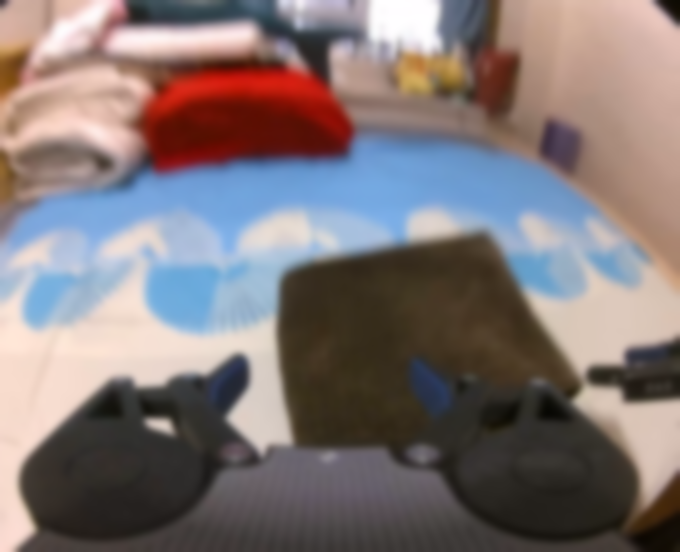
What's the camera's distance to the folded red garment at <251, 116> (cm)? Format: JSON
{"answer_cm": 69.7}

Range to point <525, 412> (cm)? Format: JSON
{"answer_cm": 7.1}

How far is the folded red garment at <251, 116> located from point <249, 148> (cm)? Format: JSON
{"answer_cm": 10.0}

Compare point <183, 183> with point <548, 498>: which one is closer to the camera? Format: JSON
{"answer": "point <548, 498>"}

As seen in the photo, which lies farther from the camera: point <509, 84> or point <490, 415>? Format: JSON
{"answer": "point <509, 84>"}

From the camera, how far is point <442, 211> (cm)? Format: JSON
{"answer_cm": 66.1}

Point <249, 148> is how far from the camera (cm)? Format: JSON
{"answer_cm": 77.8}

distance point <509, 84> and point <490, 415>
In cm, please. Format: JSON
{"answer_cm": 166.0}

